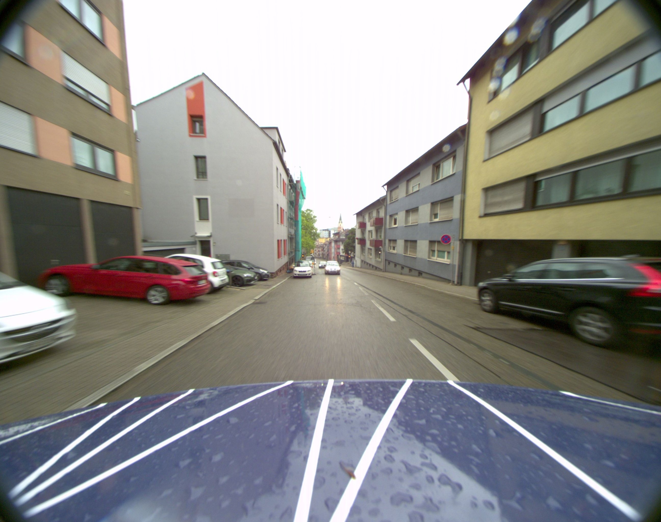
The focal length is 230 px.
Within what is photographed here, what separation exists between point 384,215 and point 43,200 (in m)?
26.3

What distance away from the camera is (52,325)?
3.63m

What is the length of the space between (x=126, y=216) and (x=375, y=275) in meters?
19.5

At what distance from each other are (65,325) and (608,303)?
9143mm

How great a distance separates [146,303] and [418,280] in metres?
15.7

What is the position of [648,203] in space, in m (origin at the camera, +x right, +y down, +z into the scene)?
(7.93, -1.51, 5.81)

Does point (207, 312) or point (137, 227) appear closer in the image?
point (207, 312)

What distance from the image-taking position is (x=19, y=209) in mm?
6897

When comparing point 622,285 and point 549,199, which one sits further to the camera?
point 549,199

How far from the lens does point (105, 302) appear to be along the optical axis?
743cm

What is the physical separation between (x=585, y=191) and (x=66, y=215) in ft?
58.1

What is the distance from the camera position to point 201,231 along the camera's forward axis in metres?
18.4

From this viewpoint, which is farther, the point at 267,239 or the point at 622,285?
the point at 267,239

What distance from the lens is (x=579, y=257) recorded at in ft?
25.8

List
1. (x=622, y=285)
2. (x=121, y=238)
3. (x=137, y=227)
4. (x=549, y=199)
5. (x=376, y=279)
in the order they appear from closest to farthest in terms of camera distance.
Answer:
1. (x=622, y=285)
2. (x=549, y=199)
3. (x=121, y=238)
4. (x=137, y=227)
5. (x=376, y=279)

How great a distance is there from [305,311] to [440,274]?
1177 centimetres

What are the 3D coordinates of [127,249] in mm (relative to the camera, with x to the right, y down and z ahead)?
(-9577, -647, 10874)

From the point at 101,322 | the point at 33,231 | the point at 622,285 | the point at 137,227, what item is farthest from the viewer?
the point at 137,227

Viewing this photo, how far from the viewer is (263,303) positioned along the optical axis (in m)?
9.18

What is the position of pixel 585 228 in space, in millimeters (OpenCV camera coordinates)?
(7863, -1090, 7180)

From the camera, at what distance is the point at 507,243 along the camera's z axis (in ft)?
35.7

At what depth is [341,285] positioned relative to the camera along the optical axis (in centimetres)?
1564

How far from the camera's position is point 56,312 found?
3876 millimetres
